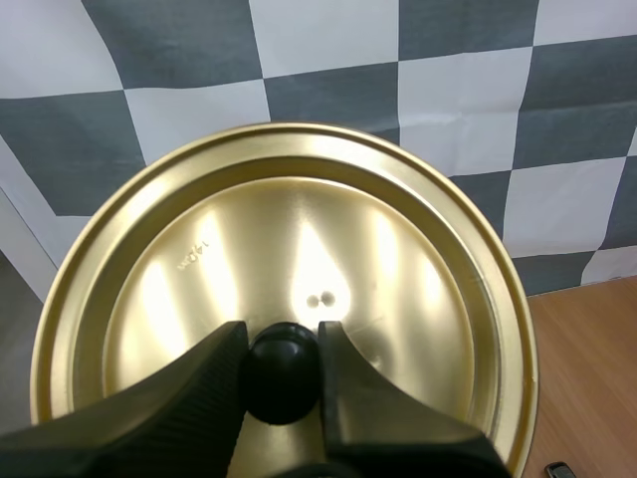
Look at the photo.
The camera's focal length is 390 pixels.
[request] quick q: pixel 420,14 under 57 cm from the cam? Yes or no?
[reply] yes
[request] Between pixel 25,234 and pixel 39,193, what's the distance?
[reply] approximately 7.0 cm
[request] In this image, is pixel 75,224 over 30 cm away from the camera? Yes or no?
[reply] yes
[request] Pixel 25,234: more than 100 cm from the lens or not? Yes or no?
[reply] no
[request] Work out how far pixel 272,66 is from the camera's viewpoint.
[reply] approximately 42.8 cm
